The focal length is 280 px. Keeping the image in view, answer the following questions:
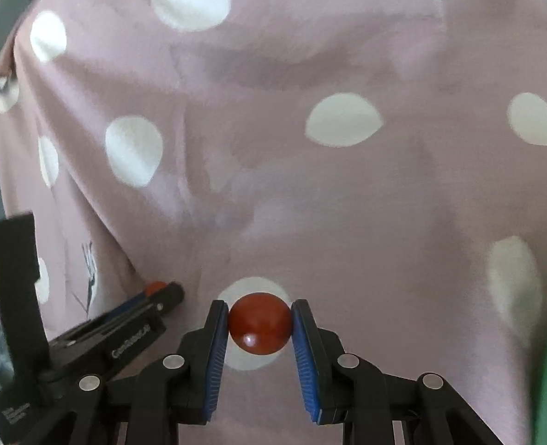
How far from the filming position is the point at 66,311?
0.28 metres

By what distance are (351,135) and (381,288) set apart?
118 mm

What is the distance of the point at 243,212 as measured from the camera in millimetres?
233

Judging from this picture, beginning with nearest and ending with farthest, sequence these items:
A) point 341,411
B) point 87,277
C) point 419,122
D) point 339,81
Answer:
point 341,411 < point 419,122 < point 339,81 < point 87,277

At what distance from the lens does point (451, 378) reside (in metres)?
0.12

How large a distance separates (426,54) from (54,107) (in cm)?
37.1

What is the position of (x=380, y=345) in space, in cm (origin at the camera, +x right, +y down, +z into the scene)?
(6.5, 7.3, 15.2)

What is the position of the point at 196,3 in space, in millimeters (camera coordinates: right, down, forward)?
(-60, -181, 177)

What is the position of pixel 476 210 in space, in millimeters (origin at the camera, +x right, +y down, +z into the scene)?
(120, -8, 138)

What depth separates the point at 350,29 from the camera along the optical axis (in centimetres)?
18.8

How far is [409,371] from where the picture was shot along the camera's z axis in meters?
0.14

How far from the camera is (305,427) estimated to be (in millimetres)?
139

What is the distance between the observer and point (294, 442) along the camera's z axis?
135 mm

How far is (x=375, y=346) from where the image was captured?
153mm

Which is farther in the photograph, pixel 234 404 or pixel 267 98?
pixel 267 98

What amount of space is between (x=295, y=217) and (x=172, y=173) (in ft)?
0.38

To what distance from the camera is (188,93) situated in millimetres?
242

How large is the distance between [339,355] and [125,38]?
0.29 metres

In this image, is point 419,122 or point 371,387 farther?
point 419,122

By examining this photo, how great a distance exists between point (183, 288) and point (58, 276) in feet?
0.71

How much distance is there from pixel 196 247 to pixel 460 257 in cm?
20.5

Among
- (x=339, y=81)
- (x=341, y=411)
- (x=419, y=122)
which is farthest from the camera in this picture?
(x=339, y=81)

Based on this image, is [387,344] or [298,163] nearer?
[387,344]
